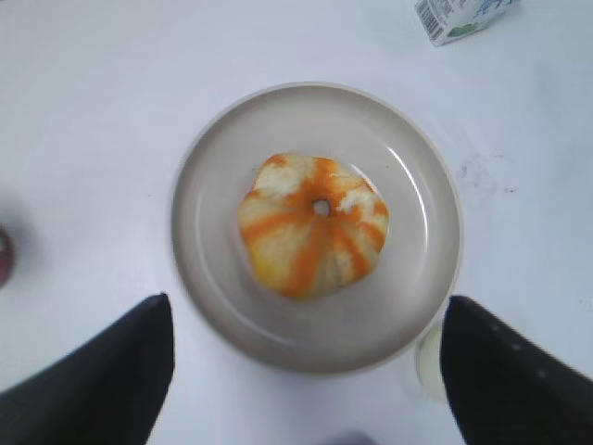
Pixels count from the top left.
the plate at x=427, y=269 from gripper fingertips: 24.3 cm
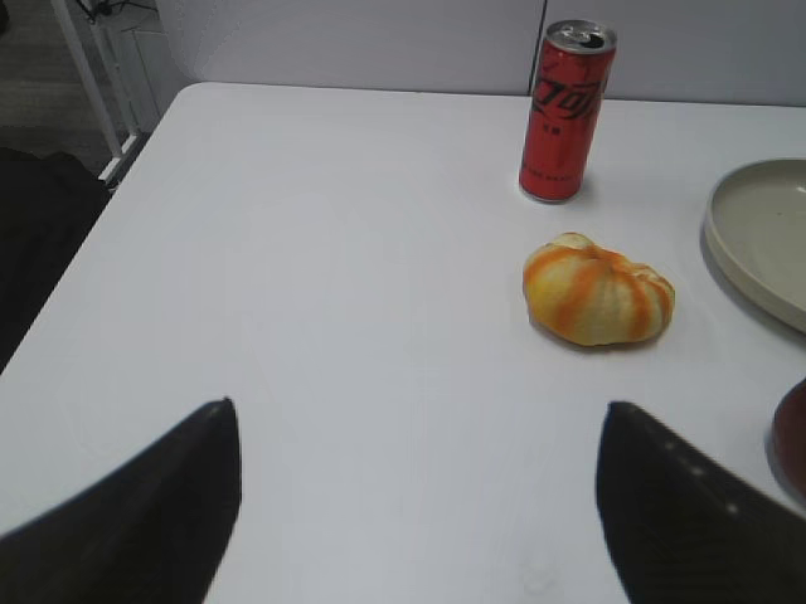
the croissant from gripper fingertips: 30.5 cm
